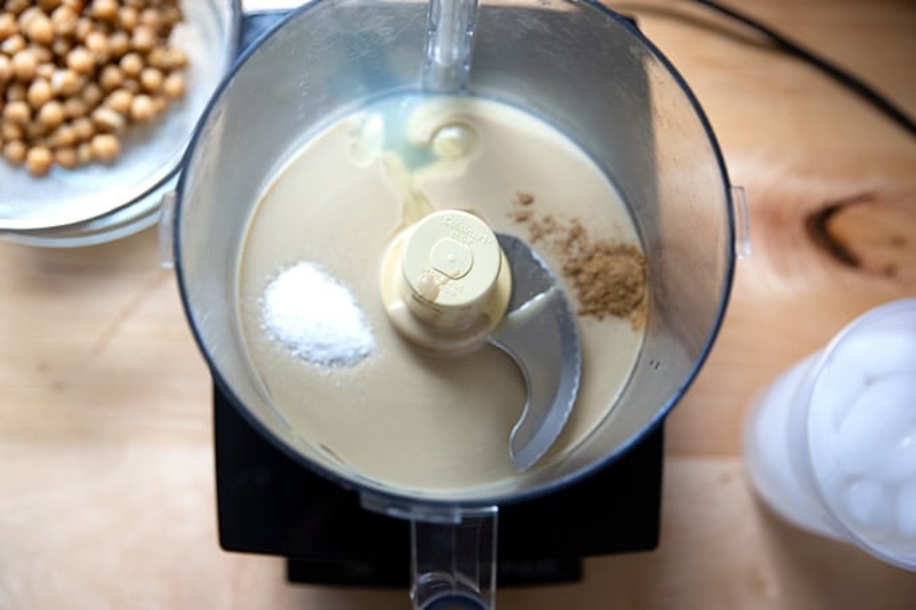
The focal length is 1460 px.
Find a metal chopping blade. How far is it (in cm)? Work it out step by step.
Location: (538, 352)
Endpoints: (521, 241), (543, 454)
Apparent size = √((543 − 521)² + (454 − 241)²) = 214 px
Physical size ≈ 8.7 cm
Distance from the camera = focal length × physical size / apparent size = 1460 × 8.7 / 214 = 59.4 cm
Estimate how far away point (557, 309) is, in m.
0.60
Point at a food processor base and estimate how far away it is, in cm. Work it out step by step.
Location: (383, 541)
Endpoints: (217, 509), (658, 525)
Apparent size = √((658 − 217)² + (525 − 509)²) = 441 px
Physical size ≈ 17.8 cm
Distance from the camera = focal length × physical size / apparent size = 1460 × 17.8 / 441 = 58.9 cm
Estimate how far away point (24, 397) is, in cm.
63.6
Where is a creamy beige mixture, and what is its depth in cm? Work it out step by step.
Location: (350, 245)
Endpoints: (407, 490), (434, 100)
Apparent size = √((434 − 407)² + (490 − 100)²) = 391 px
Physical size ≈ 16.2 cm
Distance from the camera = focal length × physical size / apparent size = 1460 × 16.2 / 391 = 60.5 cm
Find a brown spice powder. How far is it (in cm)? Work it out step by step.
Location: (590, 264)
Endpoints: (516, 199), (644, 311)
Apparent size = √((644 − 516)² + (311 − 199)²) = 170 px
Physical size ≈ 7.1 cm
Distance from the camera = focal length × physical size / apparent size = 1460 × 7.1 / 170 = 61.0 cm
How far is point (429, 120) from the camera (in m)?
0.63
